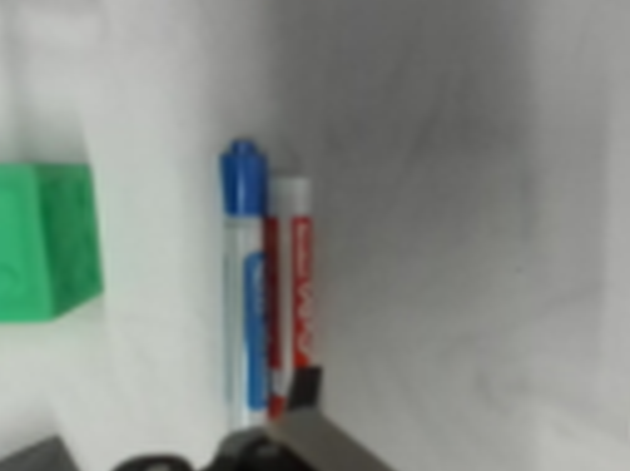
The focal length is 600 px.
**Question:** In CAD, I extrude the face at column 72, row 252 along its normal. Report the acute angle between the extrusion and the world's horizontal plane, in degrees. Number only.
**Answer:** 2

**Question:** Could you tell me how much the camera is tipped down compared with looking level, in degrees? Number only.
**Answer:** 85

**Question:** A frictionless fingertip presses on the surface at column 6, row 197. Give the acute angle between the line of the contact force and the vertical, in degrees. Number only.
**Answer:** 3

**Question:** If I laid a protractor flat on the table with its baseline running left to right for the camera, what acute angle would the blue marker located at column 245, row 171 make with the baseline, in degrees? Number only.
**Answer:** 88

